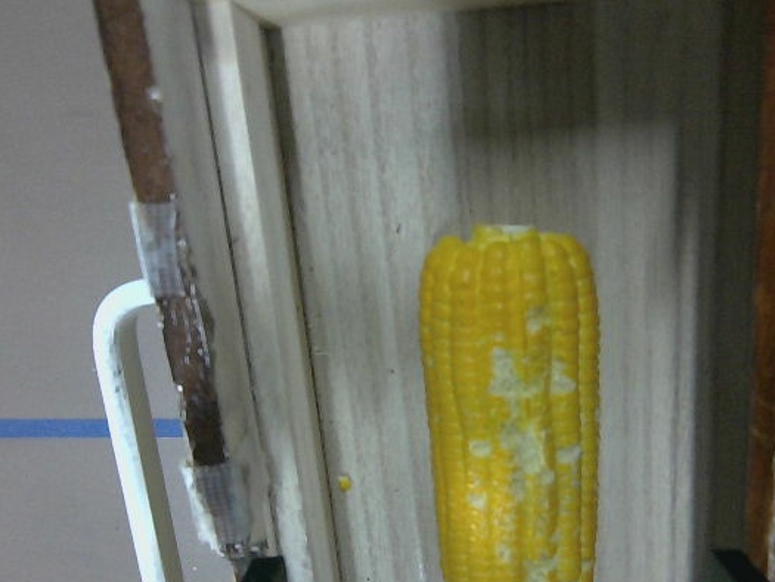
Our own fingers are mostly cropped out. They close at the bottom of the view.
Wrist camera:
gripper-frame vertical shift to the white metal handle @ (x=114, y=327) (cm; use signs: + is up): 5.3
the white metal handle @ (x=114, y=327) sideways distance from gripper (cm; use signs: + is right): -10.2
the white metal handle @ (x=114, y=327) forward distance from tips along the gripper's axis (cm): 3.4
